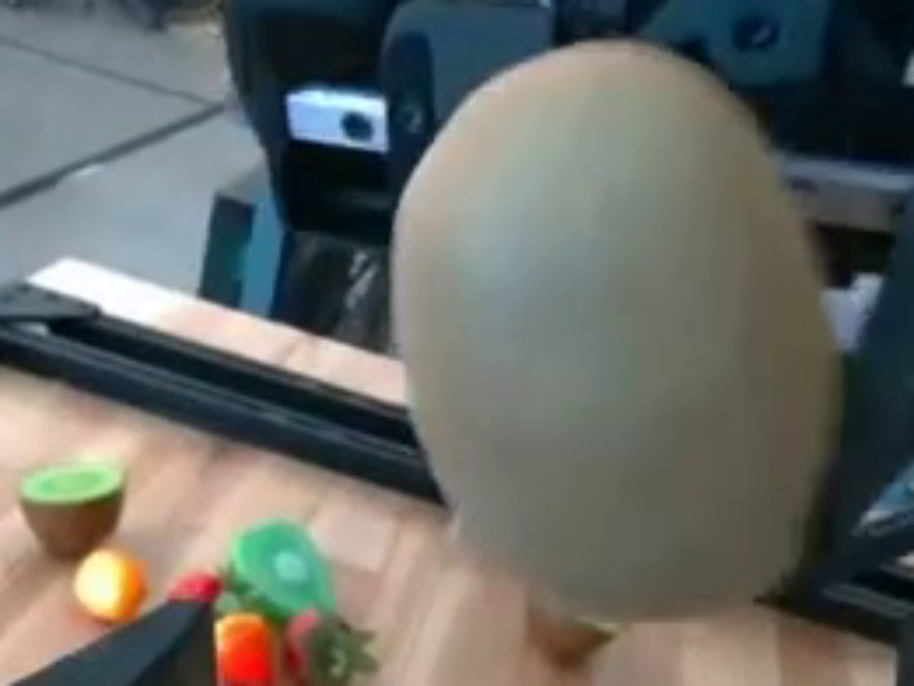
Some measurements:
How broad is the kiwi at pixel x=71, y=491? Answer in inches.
Probably around 1.7 inches.

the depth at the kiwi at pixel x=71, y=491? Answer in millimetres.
530 millimetres or so.

